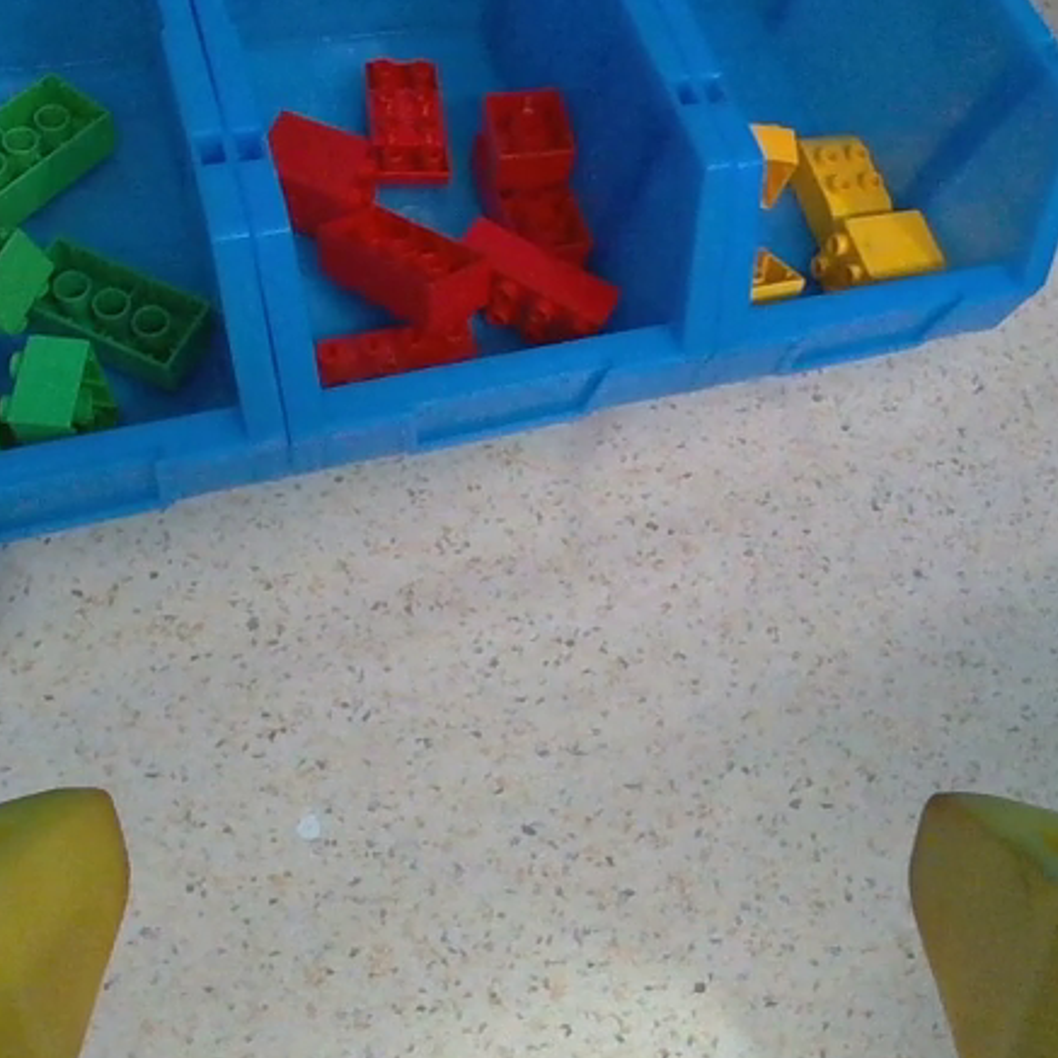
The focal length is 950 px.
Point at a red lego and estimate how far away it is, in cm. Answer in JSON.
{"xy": [407, 124], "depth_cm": 39.9}
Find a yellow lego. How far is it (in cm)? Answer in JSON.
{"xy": [870, 250], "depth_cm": 39.8}
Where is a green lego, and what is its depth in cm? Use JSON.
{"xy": [47, 136], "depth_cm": 36.2}
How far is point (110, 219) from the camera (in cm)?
37.9
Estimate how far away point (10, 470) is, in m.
0.277
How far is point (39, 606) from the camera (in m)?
0.319
